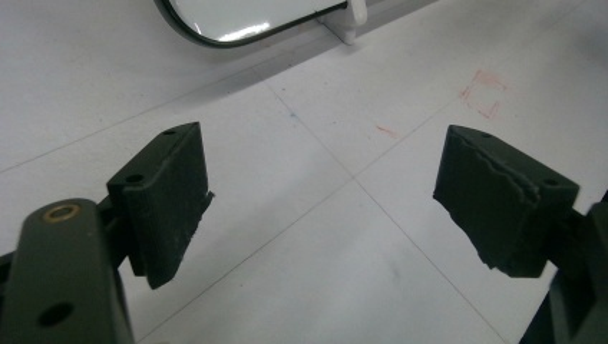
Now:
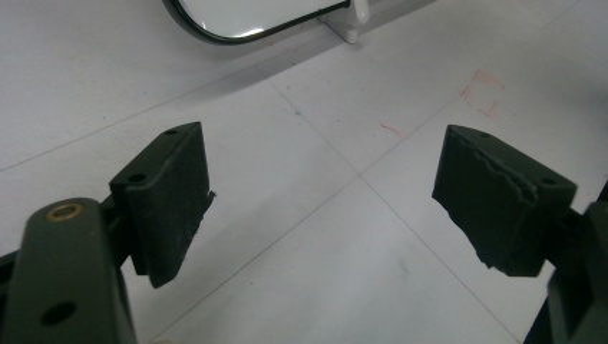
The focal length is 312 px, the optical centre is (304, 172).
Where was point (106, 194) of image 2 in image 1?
[103, 195]
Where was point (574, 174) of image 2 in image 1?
[577, 175]
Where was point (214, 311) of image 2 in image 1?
[203, 312]
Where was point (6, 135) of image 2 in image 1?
[6, 137]
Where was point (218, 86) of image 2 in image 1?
[214, 88]
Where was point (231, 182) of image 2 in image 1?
[224, 184]
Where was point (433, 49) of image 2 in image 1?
[433, 49]
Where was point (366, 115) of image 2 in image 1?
[362, 117]
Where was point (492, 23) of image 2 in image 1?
[495, 22]
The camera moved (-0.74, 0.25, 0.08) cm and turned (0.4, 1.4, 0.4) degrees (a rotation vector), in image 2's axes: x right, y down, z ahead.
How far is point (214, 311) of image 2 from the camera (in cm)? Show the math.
In image 1: (203, 312)
Lens distortion: small
Without the rotation = (203, 312) rotated by (-0.4, -1.4, -0.4) degrees = (195, 317)
Shift in x = 195 - 214 = -19 px
Pixels from centre = 195 - 304 = -109 px
Depth = (focal length · move right - pixels from centre · move ahead) / shift = (312 · (-0.74) - (-109) · 0.08) / (-19) = (-230.88 - (-8.72)) / (-19) = -222.16 / (-19) = 11.7 cm
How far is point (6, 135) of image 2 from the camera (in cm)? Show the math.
In image 1: (6, 137)
Lens distortion: small
Without the rotation = (6, 137) rotated by (-0.4, -1.4, -0.4) degrees = (-9, 141)
Shift in x = -9 - 6 = -15 px
Pixels from centre = -9 - 304 = -313 px
Depth = (focal length · move right - pixels from centre · move ahead) / shift = (312 · (-0.74) - (-313) · 0.08) / (-15) = (-230.88 - (-25.04)) / (-15) = -205.84 / (-15) = 13.7 cm
